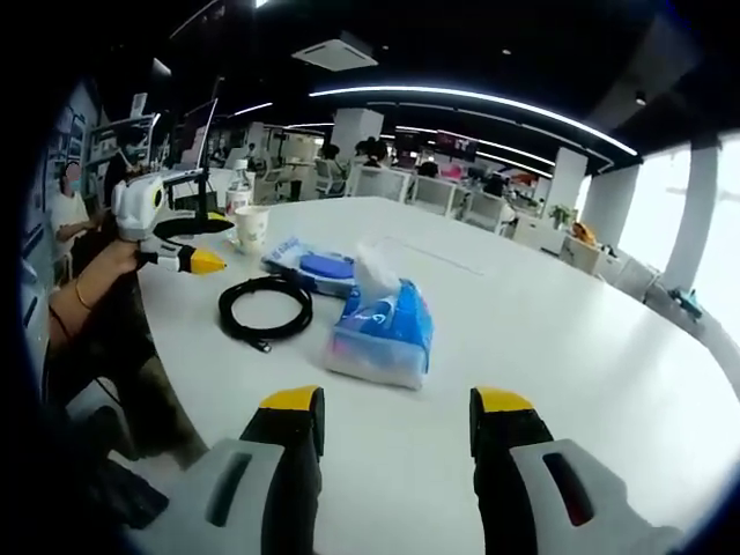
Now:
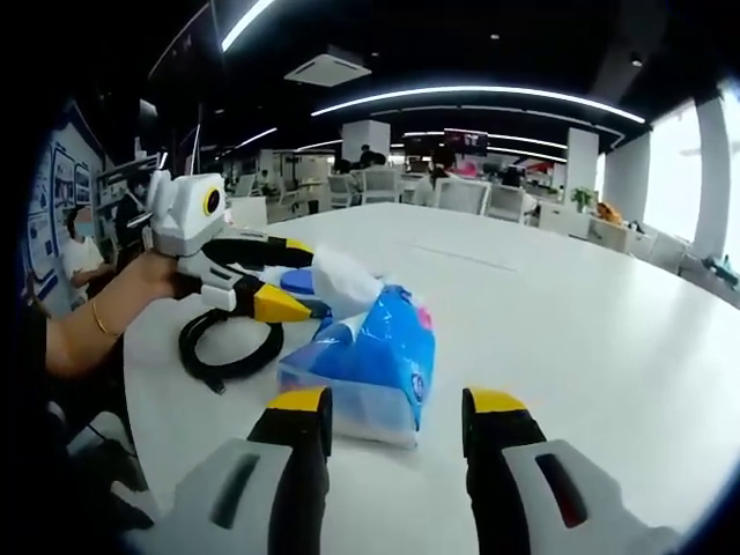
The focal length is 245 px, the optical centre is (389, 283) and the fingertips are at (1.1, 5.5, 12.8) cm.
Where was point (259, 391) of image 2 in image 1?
[304, 349]
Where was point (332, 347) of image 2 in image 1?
[376, 316]
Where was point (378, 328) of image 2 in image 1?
[408, 305]
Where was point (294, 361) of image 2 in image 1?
[345, 324]
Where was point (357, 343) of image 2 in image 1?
[394, 315]
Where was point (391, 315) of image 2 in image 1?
[414, 298]
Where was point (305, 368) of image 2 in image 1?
[355, 329]
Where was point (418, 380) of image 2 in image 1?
[428, 344]
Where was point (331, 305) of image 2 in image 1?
[361, 289]
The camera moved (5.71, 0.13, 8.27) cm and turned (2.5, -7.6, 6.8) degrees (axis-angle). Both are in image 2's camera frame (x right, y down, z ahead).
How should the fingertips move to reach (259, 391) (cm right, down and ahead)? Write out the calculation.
In image 1: (304, 349)
Lens distortion: too large to triangulate
Estimated depth: about 17.1 cm
Right of the camera: about -11.0 cm
Down from the camera: about 9.1 cm
From the fingertips = (right, down, depth) - fingertips = (-11.0, 9.1, 17.1) - (1.1, 5.5, 12.8) = (-12.1, 3.6, 4.3) cm
Between the fingers? no
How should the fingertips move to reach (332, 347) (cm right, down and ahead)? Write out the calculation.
In image 1: (376, 316)
Lens distortion: small
With the camera's turn undone = (376, 316) rotated by (-2.5, 7.6, -6.8) degrees = (413, 326)
Parallax in x = 413 - 332 = 81 px
Pixels from centre = 413 - 389 = 24 px
Depth = (focal length * move right - pixels from centre * move ahead) / parallax = (245 * 5.71 - 24 * 8.27) / 81 = (1398.95 - 198.48) / 81 = 1200.47 / 81 = 14.8 cm
Right of the camera: about -3.6 cm
Down from the camera: about 4.0 cm
From the fingertips = (right, down, depth) - fingertips = (-3.6, 4.0, 14.8) - (1.1, 5.5, 12.8) = (-4.7, -1.5, 2.0) cm
Between the fingers? no
